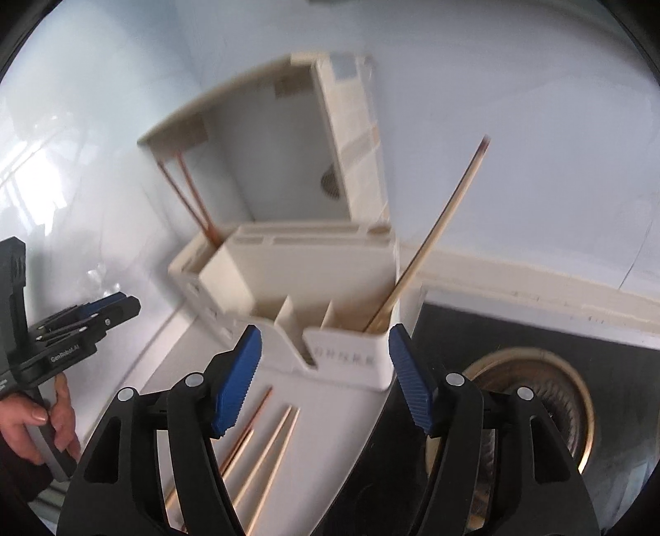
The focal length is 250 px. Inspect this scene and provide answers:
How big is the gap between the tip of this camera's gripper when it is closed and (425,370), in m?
0.059

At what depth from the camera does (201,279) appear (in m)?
0.208

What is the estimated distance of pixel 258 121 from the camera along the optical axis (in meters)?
0.323

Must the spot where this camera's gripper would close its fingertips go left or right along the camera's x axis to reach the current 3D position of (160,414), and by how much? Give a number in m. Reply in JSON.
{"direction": "left", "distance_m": 0.058}

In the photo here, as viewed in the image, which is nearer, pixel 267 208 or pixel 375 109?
pixel 375 109

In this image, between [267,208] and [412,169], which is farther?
[267,208]

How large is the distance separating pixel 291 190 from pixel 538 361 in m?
0.446

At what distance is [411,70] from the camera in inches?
7.74

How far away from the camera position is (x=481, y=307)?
12.15 inches

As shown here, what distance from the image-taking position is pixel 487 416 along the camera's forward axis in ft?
0.200

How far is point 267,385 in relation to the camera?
0.969ft

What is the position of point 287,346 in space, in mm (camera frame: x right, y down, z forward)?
(-45, 74, 240)

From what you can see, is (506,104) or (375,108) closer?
(506,104)

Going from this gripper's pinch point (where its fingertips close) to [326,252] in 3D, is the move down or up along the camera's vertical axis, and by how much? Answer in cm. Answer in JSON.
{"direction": "up", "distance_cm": 5.1}

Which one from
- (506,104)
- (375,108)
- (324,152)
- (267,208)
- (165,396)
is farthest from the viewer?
(267,208)

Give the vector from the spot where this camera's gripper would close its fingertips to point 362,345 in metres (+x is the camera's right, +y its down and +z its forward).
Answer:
(0.023, 0.024, 0.069)

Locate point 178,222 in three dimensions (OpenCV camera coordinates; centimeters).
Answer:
(-24.6, -7.8, 34.3)

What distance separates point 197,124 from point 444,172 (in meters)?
0.380

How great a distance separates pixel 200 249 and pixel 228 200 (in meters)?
0.220

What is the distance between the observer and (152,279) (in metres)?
0.312

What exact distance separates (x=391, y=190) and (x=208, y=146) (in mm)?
318

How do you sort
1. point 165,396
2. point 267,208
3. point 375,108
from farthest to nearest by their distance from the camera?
point 267,208, point 375,108, point 165,396

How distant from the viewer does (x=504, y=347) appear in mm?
252

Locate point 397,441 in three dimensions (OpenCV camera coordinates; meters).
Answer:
(0.069, 0.181, 0.217)

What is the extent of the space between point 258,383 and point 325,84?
13.28 inches

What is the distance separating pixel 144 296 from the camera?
299 mm

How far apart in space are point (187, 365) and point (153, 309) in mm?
102
